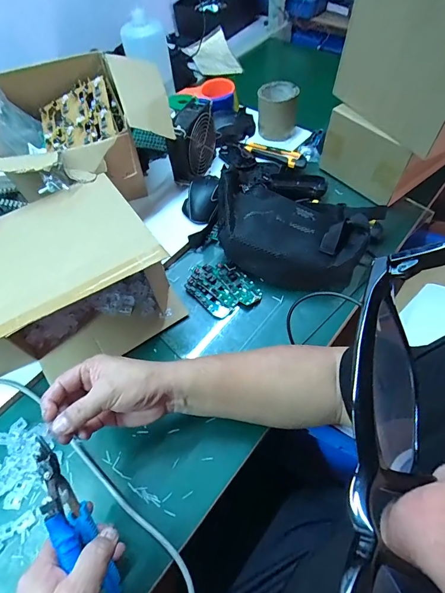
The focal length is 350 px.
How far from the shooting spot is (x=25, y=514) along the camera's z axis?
0.417 meters

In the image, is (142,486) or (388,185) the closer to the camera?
(142,486)

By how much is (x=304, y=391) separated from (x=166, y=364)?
0.533ft

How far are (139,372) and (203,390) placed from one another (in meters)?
0.075

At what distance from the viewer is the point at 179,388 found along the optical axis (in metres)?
0.392

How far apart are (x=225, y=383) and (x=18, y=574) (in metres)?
0.318

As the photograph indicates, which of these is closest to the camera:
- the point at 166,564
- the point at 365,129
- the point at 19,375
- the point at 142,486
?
the point at 166,564

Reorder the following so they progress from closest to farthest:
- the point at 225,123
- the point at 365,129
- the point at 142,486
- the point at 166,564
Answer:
the point at 166,564
the point at 142,486
the point at 365,129
the point at 225,123

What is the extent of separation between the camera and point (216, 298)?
0.554m

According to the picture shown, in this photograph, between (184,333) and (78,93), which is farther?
(78,93)

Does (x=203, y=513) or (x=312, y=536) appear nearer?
(x=203, y=513)

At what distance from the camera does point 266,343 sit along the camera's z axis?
1.751 feet

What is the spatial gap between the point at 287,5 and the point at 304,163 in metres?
0.859

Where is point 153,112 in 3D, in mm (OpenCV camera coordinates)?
(-116, -309, 581)

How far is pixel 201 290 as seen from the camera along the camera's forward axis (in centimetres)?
56.1

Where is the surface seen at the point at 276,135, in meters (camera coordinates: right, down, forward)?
(0.118, -0.351, 0.756)

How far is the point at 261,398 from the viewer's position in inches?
15.88

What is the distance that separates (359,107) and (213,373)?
1.677ft

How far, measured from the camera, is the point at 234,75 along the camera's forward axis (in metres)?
1.044

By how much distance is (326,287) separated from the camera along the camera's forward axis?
1.787ft

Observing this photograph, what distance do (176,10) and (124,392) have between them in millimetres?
1293

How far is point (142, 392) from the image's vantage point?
372mm

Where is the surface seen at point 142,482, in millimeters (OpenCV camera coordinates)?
(-100, 232, 431)
